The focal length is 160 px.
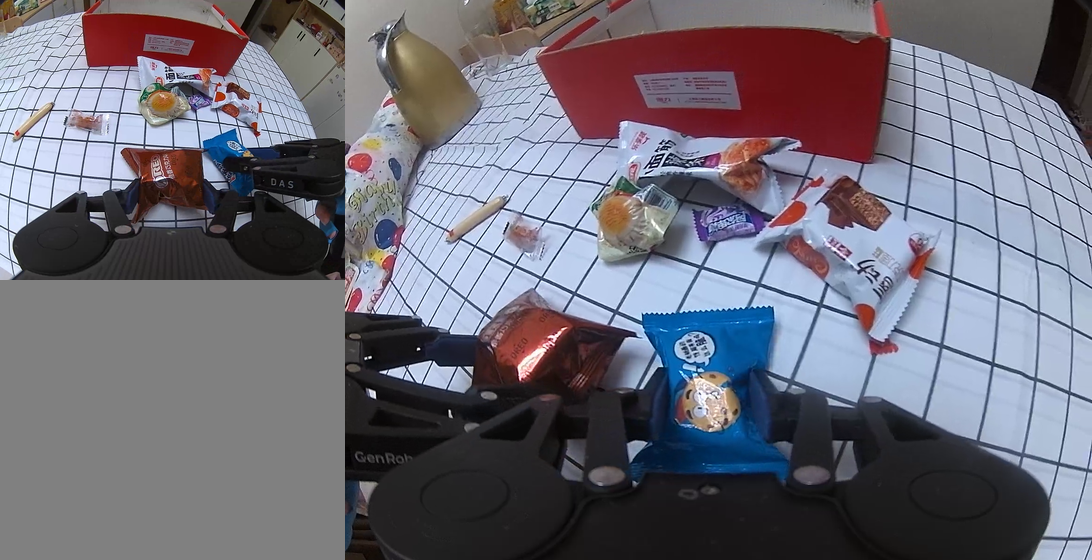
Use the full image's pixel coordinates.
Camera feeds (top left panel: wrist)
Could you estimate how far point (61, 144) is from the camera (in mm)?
179

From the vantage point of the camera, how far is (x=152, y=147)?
8.15 inches

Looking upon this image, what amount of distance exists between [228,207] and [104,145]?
0.542 ft

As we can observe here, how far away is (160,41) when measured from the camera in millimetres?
221

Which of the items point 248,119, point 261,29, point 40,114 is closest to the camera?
point 40,114

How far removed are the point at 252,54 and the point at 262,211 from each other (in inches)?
21.12

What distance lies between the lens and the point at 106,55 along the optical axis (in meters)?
0.230

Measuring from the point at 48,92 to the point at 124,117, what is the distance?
151 mm

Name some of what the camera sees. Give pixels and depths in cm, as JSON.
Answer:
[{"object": "Oreo packet", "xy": [173, 175], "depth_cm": 13.1}]

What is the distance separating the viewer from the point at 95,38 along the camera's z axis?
19.2 centimetres

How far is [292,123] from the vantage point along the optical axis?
312 mm

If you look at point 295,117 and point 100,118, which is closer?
point 100,118

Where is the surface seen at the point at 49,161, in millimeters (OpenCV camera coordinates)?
(-158, 22, 165)

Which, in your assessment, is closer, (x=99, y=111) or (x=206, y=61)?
(x=99, y=111)

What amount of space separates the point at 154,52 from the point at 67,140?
7.68 inches

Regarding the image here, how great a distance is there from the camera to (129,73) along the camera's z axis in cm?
25.5

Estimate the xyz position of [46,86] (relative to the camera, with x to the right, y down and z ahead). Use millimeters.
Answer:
(-217, -99, 208)

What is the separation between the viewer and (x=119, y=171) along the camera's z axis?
0.184 m
